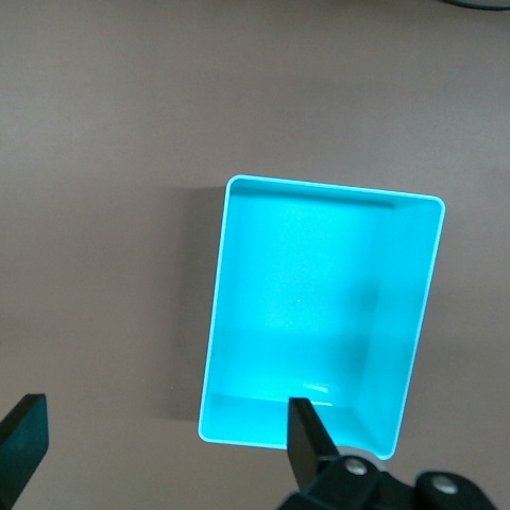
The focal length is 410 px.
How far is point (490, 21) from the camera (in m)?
0.516
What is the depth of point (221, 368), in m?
0.589
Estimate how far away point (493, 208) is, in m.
0.549
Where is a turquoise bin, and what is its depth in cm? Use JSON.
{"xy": [326, 266], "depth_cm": 56.2}
